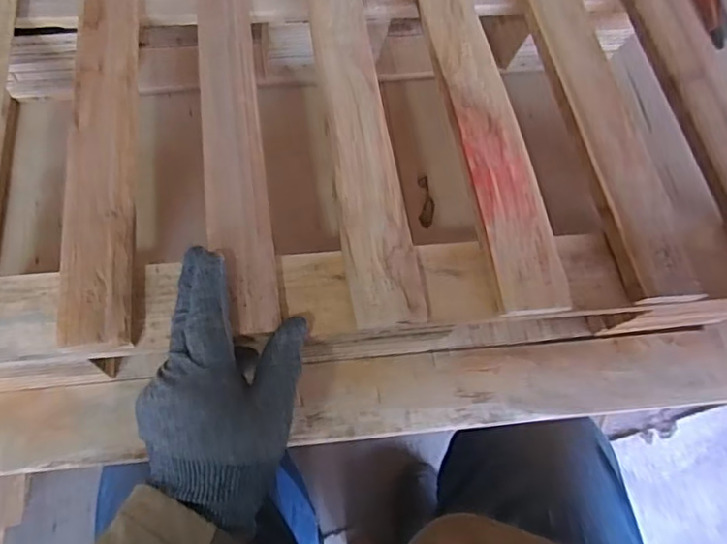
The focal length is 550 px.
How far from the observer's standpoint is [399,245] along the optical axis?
15.90 inches

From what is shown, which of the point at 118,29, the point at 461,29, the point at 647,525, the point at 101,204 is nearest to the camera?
the point at 101,204

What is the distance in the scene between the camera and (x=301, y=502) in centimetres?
86.7

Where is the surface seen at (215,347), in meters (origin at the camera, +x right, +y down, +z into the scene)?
(-0.091, 0.044, 0.333)

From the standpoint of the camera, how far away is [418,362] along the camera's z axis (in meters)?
0.511

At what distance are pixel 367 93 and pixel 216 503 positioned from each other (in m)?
0.311

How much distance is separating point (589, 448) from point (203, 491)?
0.460 meters

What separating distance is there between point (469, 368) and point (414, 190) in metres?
0.185

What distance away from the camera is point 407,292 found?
396 mm

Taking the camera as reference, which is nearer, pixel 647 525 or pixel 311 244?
pixel 311 244

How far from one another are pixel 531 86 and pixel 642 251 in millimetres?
258

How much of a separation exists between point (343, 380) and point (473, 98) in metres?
0.258

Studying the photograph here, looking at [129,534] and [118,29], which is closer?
[129,534]

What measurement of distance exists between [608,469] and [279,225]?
0.421 m

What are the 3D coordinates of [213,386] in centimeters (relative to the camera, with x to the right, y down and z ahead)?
(-9.0, 6.5, 32.5)

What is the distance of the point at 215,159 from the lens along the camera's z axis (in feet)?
1.292

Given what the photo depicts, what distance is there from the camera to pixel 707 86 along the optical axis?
1.669ft

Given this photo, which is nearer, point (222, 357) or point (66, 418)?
point (222, 357)

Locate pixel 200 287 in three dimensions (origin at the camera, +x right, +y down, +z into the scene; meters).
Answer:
(-0.106, 0.008, 0.346)

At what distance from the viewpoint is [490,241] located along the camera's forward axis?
42.5cm

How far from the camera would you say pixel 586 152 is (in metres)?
0.473

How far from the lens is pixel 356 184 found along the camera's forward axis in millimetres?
415

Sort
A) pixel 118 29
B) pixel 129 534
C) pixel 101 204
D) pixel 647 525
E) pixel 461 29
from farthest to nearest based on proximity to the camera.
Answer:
pixel 647 525 → pixel 461 29 → pixel 118 29 → pixel 101 204 → pixel 129 534
